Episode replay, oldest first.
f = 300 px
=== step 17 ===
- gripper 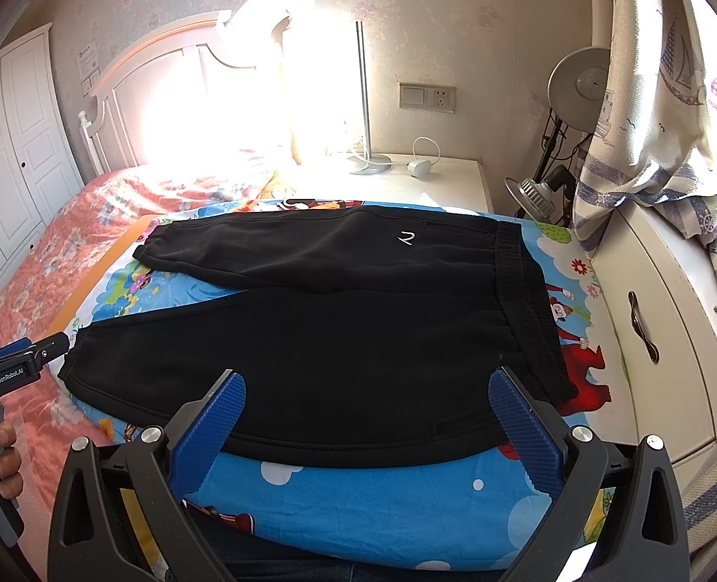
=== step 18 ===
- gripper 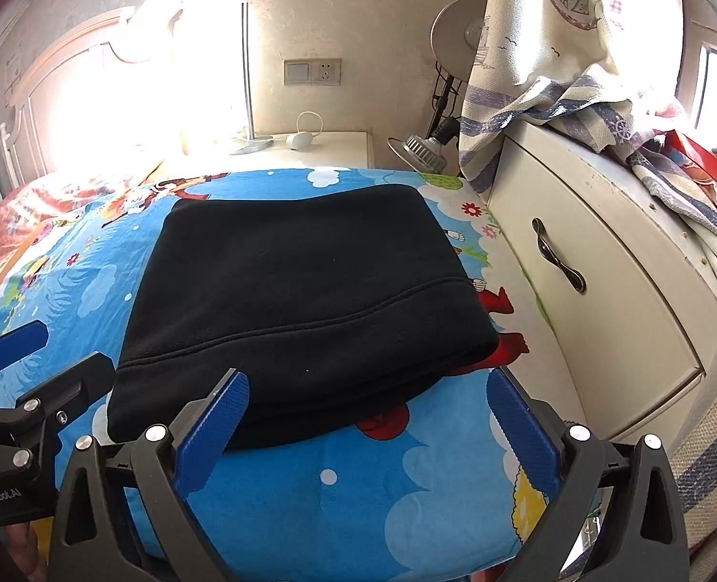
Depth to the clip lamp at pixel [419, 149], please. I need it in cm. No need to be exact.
Estimated at 60 centimeters.
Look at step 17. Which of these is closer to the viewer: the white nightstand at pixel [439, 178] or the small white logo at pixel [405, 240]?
The closer one is the small white logo.
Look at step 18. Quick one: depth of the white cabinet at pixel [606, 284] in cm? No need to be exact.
Around 20 centimeters.
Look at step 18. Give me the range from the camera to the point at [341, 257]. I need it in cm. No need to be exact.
The depth is 25 centimeters.
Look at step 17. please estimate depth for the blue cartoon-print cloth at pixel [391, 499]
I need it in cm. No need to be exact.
That's 25 centimeters.
